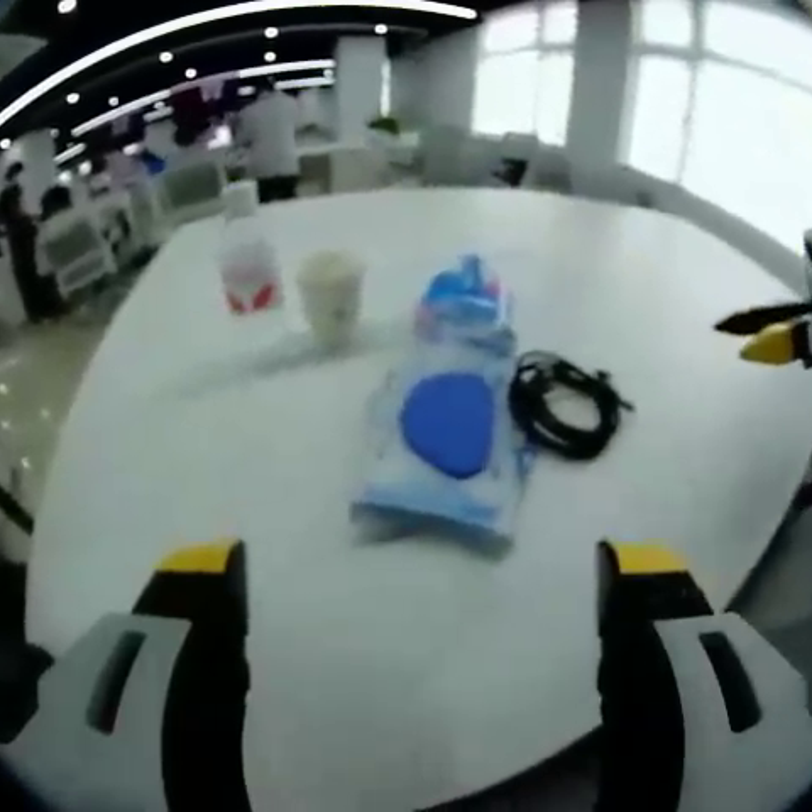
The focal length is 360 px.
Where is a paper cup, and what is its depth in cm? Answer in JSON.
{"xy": [329, 278], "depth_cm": 30.5}
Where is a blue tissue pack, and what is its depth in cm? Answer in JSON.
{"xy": [449, 460], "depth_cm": 24.9}
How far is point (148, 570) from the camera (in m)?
0.17
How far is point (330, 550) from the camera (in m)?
0.21
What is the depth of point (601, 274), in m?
0.56
